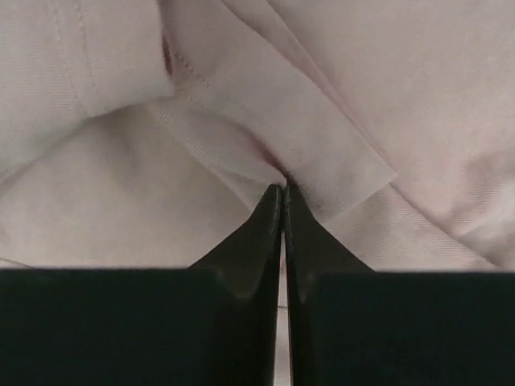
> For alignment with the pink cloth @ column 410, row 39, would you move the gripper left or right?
Right
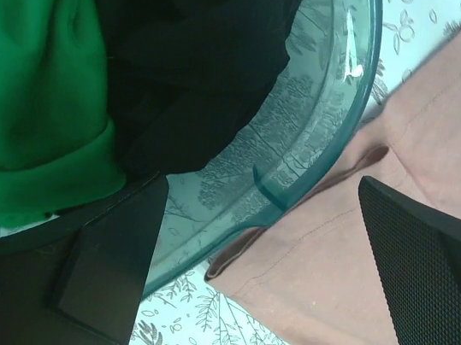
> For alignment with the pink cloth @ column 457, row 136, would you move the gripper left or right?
Right
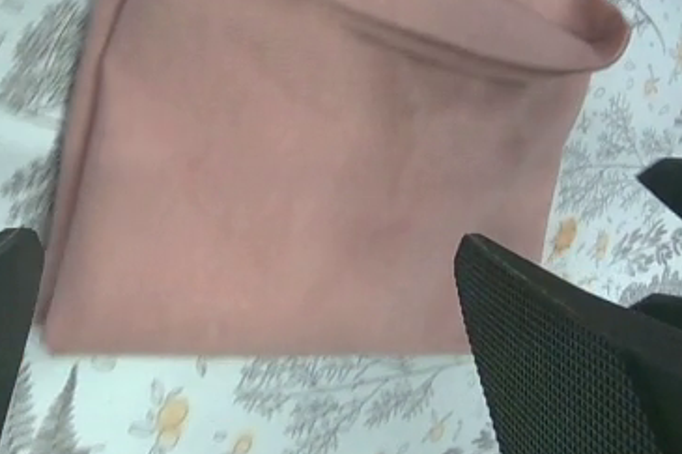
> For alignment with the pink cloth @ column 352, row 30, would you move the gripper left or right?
Right
